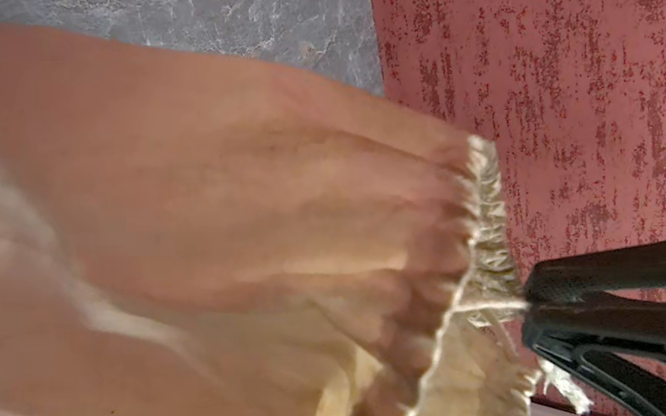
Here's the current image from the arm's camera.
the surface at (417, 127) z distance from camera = 0.13m.
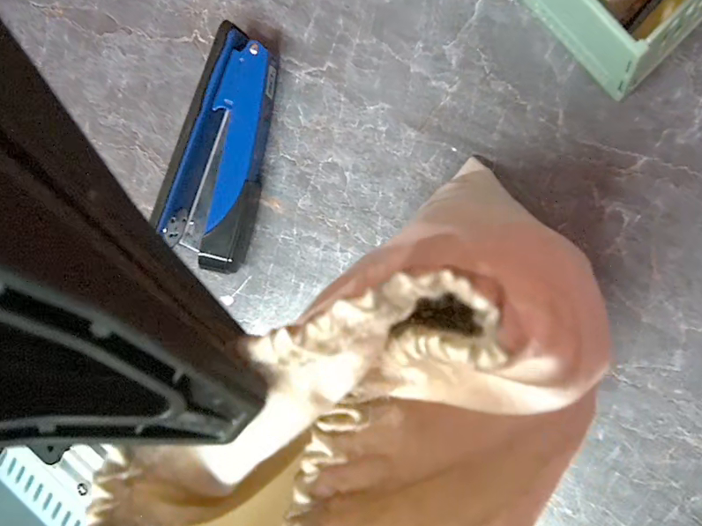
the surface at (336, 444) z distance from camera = 0.12m.
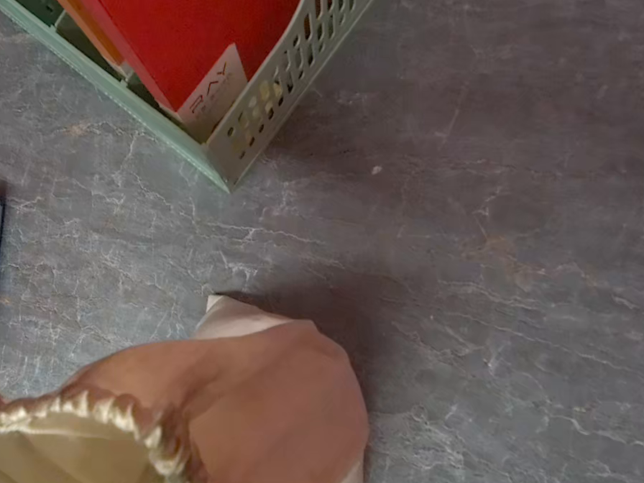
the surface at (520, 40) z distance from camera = 0.42m.
